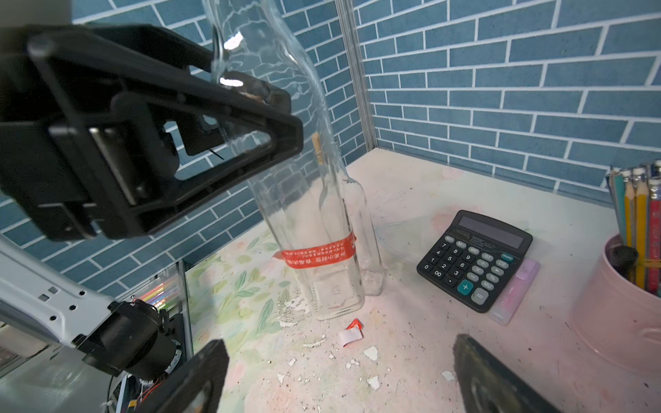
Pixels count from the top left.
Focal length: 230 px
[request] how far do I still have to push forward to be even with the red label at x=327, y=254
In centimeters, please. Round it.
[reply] 8 centimeters.
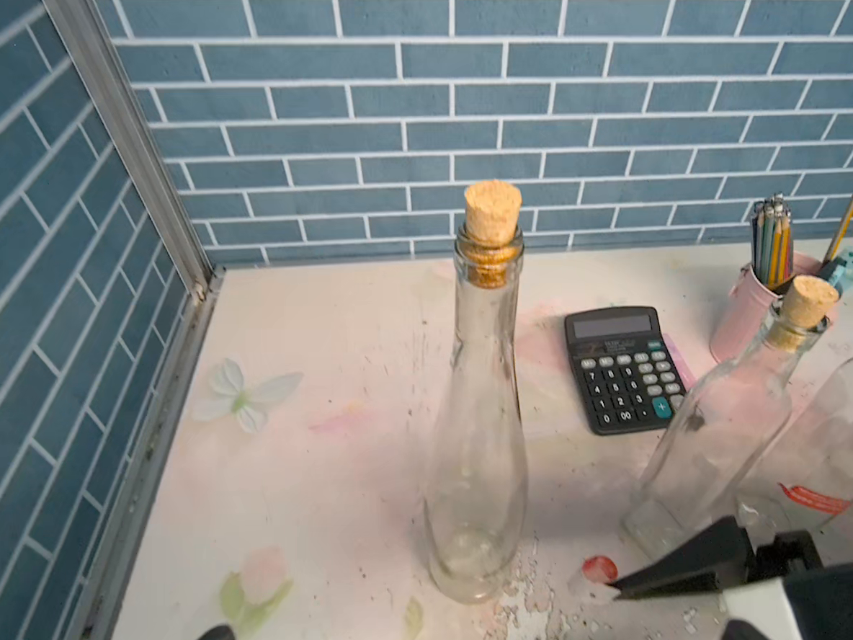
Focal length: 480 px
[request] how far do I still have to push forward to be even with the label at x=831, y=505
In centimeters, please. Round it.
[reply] 23 centimeters.
